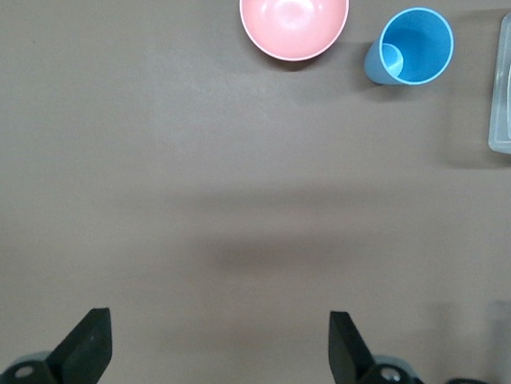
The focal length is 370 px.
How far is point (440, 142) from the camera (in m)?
0.531
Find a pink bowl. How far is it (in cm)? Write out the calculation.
Position in the image: (293, 2)
Opposite edges: (240, 6), (348, 6)
Size in pixels = 348 - 240 = 108 px
True size ≈ 13.4 cm
Depth = focal length · true size / size in pixels = 370 · 13.4 / 108 = 45.9 cm
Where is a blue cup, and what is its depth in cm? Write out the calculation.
Position in the image: (412, 52)
Opposite edges: (408, 9), (408, 84)
Size in pixels = 84 - 9 = 75 px
True size ≈ 9.3 cm
Depth = focal length · true size / size in pixels = 370 · 9.3 / 75 = 45.9 cm
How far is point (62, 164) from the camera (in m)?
0.543
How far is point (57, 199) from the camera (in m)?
0.550
